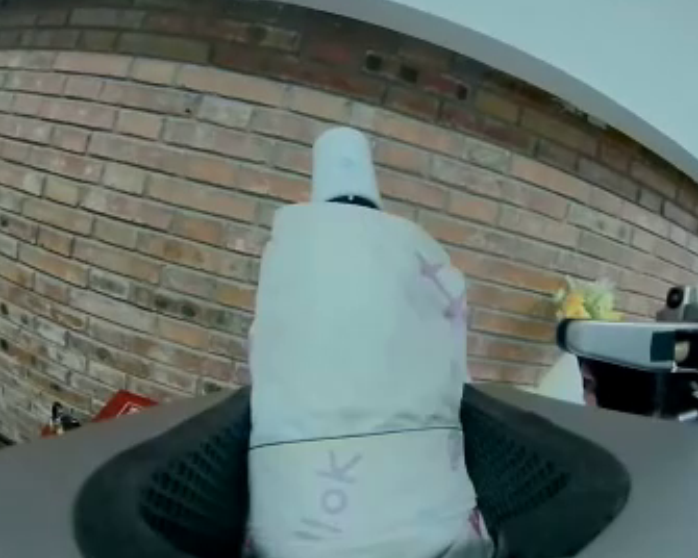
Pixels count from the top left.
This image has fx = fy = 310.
greater camera distance (the point at (534, 7), the point at (596, 109)): the point at (596, 109)
the point at (526, 140) z-depth: 58.9 centimetres
distance camera to the point at (111, 259): 58.4 centimetres
distance the point at (419, 98) to the point at (526, 140): 25.7 centimetres
dist the point at (596, 109) to the point at (111, 259): 108.9 centimetres
distance from camera to the point at (419, 98): 55.6 centimetres
